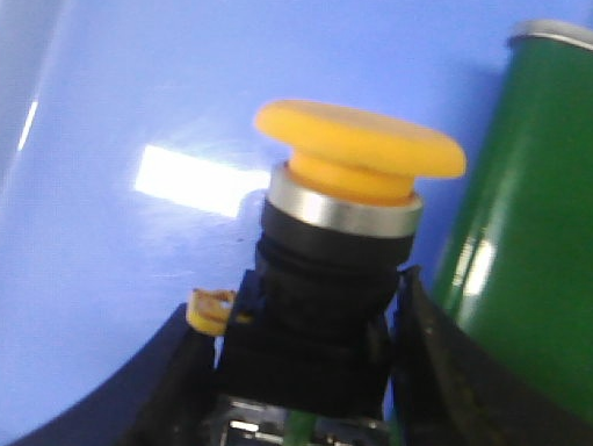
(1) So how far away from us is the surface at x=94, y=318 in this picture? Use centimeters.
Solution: 24.4
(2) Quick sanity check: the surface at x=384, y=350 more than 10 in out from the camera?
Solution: No.
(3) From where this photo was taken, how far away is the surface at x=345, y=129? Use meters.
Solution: 0.101
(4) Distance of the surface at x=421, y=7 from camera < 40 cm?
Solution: Yes.
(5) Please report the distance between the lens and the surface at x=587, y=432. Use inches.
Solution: 2.9
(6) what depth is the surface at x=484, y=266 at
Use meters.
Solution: 0.185
